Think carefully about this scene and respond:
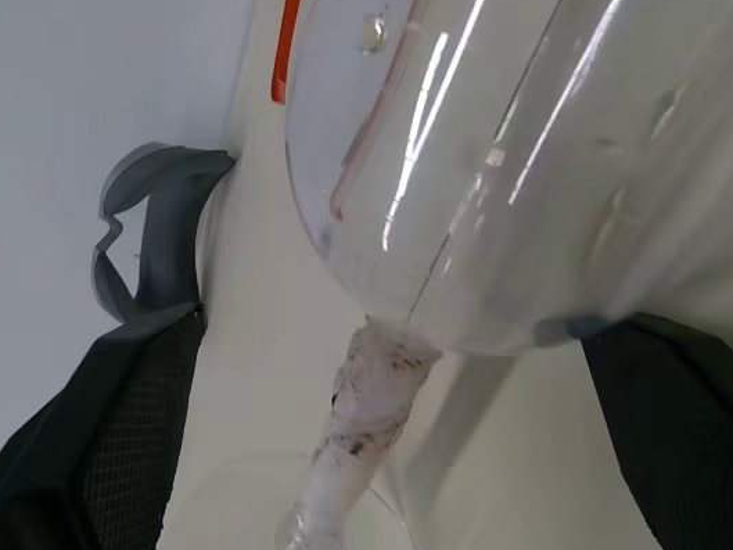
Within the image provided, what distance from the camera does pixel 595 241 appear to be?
7.6 cm

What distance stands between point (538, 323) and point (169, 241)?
0.439 metres

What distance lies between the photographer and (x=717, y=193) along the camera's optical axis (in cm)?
8.0

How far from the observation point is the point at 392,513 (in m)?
0.174

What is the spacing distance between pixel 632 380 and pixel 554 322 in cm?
1.4

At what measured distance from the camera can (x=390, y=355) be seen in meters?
0.104

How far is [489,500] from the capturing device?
133 mm

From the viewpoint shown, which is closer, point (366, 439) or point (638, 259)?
point (638, 259)

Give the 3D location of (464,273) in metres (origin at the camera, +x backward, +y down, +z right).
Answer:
(-0.081, 0.000, 0.015)

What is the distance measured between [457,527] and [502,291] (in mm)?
91

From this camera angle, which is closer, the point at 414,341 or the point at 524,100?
the point at 524,100

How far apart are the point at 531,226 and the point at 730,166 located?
31mm

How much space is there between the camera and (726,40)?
0.073 m

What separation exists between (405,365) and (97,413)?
5.8 centimetres

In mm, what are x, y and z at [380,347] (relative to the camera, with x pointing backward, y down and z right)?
(-104, 14, 3)

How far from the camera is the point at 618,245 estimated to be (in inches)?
3.02

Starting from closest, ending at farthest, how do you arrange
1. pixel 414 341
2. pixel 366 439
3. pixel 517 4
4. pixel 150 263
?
pixel 517 4 < pixel 414 341 < pixel 366 439 < pixel 150 263

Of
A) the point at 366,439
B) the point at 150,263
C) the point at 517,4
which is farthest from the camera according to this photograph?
the point at 150,263

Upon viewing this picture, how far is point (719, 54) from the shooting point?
0.074 m

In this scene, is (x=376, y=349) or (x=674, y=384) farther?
(x=376, y=349)

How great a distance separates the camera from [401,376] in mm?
107

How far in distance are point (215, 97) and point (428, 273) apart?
0.465 metres

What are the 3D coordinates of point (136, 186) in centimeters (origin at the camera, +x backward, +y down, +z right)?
(-43.7, -7.3, -18.9)
